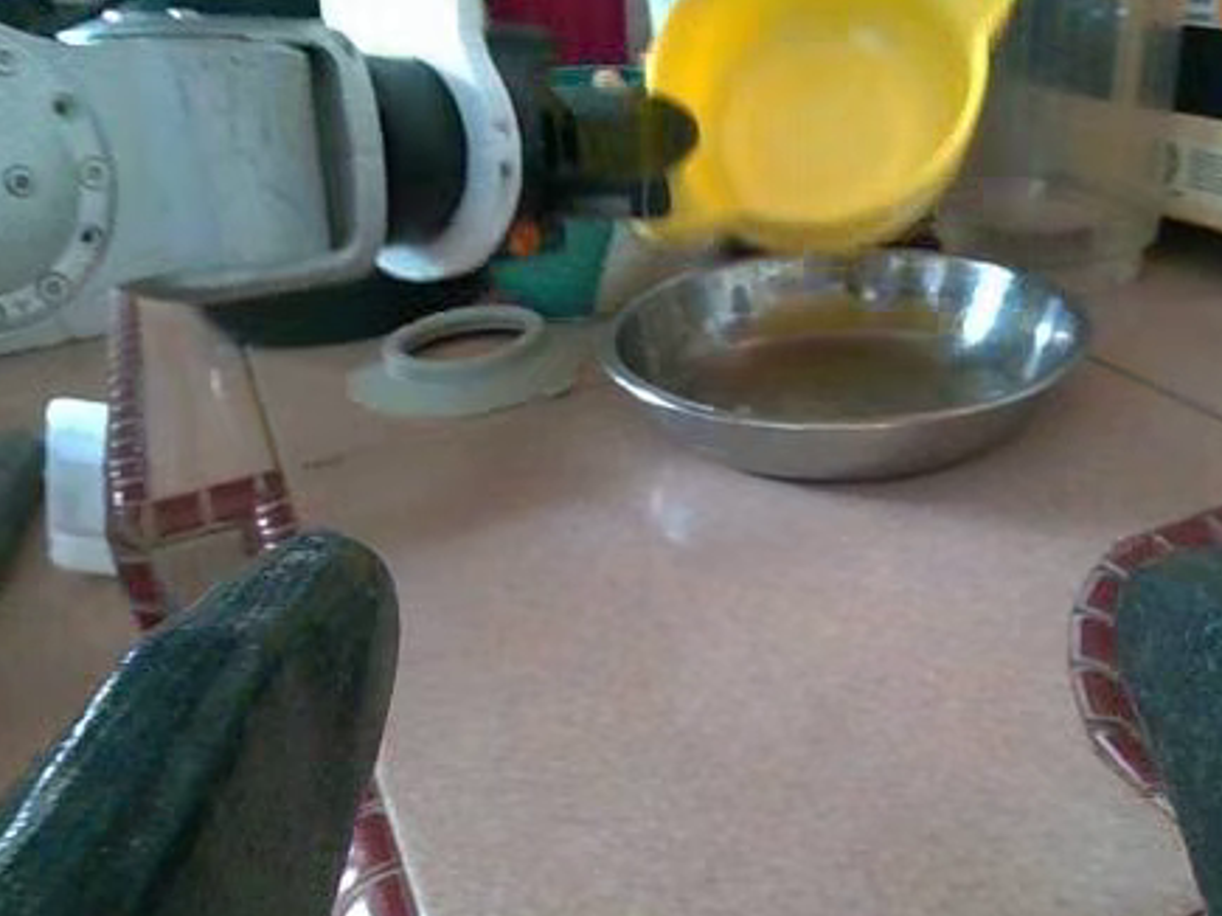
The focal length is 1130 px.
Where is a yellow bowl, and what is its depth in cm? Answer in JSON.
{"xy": [830, 77], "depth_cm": 40.7}
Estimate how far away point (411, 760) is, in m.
0.263
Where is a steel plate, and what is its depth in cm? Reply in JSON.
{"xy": [855, 369], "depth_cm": 41.1}
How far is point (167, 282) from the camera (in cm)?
23.7
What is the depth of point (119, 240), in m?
0.226
